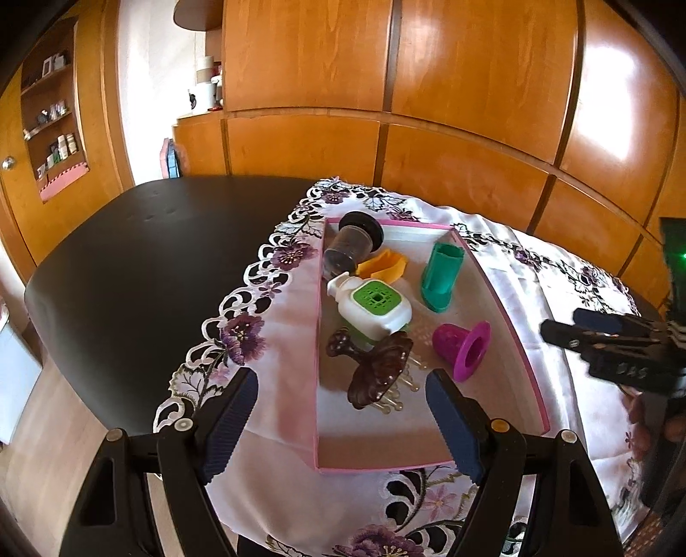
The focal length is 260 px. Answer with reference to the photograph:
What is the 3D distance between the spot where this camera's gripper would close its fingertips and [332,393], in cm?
8.2

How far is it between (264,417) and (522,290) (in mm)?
361

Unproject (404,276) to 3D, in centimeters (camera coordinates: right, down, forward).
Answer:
(7.4, -2.8, 30.5)

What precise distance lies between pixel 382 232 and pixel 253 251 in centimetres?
17.1

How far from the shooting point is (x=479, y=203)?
1.622ft

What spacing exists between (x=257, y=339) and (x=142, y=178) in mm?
1816

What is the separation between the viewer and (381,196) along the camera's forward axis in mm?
459

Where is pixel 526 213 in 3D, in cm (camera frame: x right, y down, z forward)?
(42.0, -19.5, 46.7)

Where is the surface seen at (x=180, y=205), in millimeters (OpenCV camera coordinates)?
(-336, -196, 453)

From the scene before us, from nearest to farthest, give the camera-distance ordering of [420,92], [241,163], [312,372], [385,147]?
[312,372] → [420,92] → [385,147] → [241,163]

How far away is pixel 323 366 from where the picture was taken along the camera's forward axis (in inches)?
8.59

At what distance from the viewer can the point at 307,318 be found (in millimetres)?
259

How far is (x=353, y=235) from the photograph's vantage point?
28.2cm

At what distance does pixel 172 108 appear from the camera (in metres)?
0.881

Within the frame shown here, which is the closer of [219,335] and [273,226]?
[219,335]

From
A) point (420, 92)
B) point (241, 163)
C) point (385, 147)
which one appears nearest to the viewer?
point (420, 92)

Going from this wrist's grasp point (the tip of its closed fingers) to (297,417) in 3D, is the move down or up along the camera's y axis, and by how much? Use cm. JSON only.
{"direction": "down", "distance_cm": 5.6}

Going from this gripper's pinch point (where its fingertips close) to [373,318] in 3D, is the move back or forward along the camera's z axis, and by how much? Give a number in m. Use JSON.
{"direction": "forward", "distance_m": 0.074}

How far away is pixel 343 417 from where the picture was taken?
7.40 inches

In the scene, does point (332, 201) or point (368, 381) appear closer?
point (368, 381)

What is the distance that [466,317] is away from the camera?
0.264 meters

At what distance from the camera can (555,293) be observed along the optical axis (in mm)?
321

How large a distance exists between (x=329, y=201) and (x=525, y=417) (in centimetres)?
42.8

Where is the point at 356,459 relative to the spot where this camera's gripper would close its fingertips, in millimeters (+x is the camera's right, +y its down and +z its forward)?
(11, 80, 33)

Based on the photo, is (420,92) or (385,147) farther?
(385,147)

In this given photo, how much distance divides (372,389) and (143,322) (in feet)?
0.870

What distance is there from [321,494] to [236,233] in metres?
0.355
